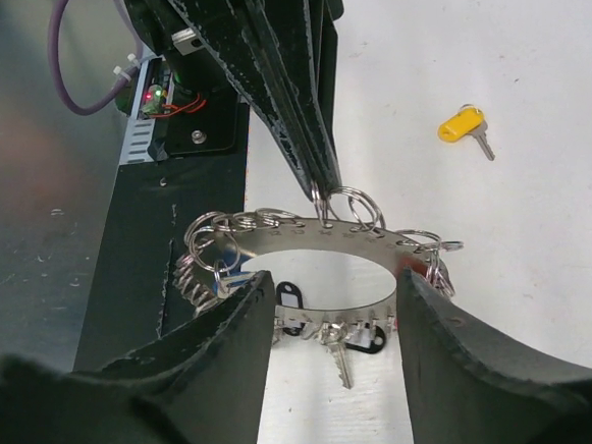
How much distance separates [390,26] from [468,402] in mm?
498

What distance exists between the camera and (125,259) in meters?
0.40

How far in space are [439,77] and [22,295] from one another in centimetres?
43.8

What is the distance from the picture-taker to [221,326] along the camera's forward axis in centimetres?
9.5

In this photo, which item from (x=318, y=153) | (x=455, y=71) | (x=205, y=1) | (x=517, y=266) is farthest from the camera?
(x=455, y=71)

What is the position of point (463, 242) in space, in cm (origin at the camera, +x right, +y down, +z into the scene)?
(13.9, 1.7, 35.3)

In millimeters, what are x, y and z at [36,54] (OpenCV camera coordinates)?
(-302, -196, 546)

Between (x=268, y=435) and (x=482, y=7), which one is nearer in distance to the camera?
(x=268, y=435)

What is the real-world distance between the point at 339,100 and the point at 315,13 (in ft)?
0.91

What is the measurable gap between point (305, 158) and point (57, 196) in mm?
357

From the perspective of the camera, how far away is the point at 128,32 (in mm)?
548

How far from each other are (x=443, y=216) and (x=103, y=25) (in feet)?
1.53

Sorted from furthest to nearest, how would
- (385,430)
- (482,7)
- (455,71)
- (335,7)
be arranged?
(482,7), (455,71), (385,430), (335,7)

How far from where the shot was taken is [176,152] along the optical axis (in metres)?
0.44

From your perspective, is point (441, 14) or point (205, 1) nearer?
point (205, 1)

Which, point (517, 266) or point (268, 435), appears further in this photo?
point (517, 266)

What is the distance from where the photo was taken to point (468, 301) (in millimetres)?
330

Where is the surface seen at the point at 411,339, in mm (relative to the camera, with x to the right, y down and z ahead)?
(31, 32, 115)

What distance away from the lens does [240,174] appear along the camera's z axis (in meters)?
0.42

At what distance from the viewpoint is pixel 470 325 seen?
9.2cm

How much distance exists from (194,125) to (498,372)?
1.405ft

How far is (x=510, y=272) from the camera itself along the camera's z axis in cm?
33.5

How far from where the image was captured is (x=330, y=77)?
191 millimetres
